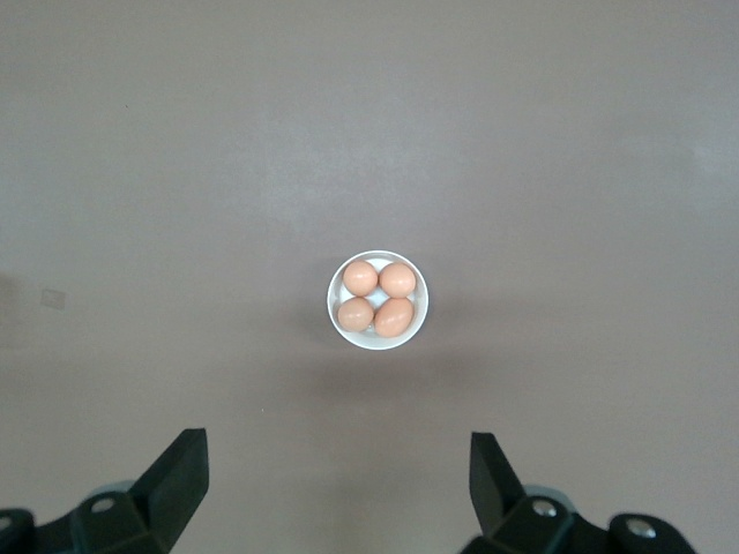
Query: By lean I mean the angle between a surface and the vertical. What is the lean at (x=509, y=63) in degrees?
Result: 90
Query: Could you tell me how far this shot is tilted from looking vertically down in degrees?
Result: 7
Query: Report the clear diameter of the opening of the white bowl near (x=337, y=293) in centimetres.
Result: 11.1
